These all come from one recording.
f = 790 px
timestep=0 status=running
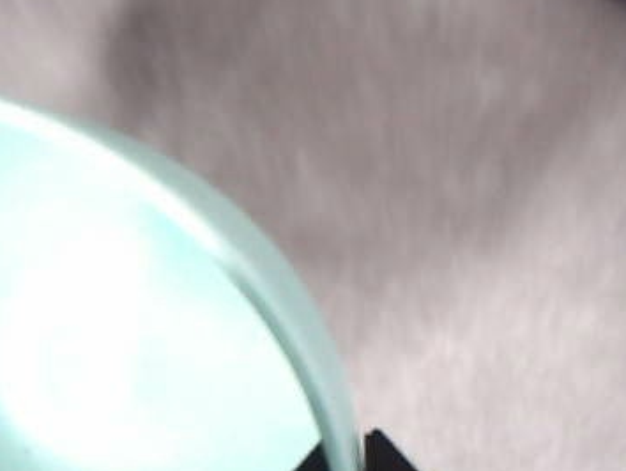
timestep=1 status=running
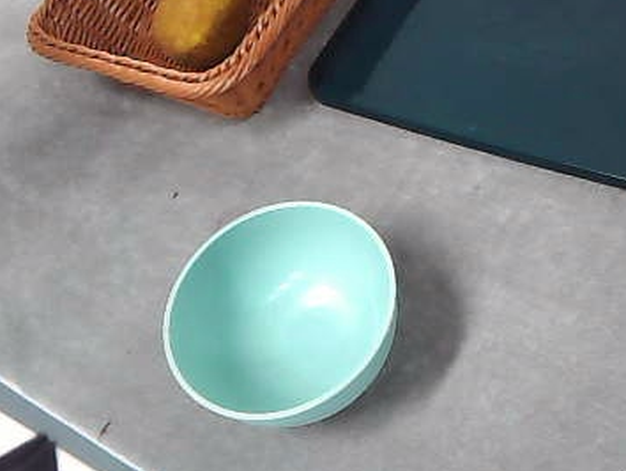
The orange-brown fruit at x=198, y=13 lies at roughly 53.1 centimetres from the camera.
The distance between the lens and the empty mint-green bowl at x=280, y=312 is 44.1 centimetres.
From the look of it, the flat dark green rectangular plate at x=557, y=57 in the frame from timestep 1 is 48.1 centimetres from the camera.
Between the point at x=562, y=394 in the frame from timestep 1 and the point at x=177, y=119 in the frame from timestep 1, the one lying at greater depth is the point at x=177, y=119 in the frame from timestep 1.
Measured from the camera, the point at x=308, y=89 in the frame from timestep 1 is 54.0 centimetres away.
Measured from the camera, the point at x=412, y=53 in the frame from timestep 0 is 21.3 centimetres away.
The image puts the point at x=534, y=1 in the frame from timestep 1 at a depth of 51.2 centimetres.
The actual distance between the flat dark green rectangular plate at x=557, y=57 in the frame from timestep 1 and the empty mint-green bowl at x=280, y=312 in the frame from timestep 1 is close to 22.8 centimetres.
